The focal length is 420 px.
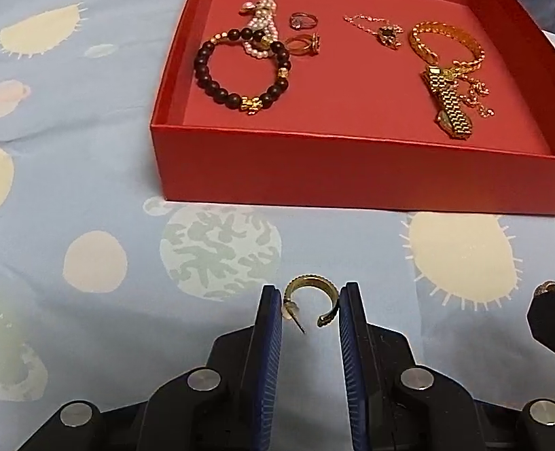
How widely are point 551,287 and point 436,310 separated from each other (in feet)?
0.207

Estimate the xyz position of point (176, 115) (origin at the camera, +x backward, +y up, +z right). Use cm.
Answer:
(-19.3, 5.2, -4.9)

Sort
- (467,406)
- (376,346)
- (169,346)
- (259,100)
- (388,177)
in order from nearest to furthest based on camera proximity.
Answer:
(467,406) < (376,346) < (169,346) < (388,177) < (259,100)

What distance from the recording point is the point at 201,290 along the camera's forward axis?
0.169 m

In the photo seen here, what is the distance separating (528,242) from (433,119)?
9.4 cm

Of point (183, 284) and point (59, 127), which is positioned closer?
point (183, 284)

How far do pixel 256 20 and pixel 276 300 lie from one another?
8.33 inches

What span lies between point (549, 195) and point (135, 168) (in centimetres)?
21.3

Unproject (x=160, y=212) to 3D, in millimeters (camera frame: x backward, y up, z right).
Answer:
(-184, 5, -53)

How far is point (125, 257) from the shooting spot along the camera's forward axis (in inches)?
6.76

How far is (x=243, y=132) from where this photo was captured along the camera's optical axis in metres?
0.151

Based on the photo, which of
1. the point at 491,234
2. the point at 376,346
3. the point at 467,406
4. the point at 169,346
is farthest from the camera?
the point at 491,234

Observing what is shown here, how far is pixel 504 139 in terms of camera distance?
23.7 centimetres

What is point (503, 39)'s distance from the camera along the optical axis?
27.8cm

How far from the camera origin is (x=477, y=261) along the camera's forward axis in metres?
0.191

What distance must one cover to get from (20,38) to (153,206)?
0.600ft

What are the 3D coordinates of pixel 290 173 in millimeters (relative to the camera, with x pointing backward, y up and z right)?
(-173, 21, 5)

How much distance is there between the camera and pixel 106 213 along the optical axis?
18.1cm

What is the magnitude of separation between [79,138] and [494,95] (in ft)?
0.879

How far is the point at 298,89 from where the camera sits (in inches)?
9.35

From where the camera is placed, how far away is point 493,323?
17.4 centimetres

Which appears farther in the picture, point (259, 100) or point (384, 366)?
point (259, 100)
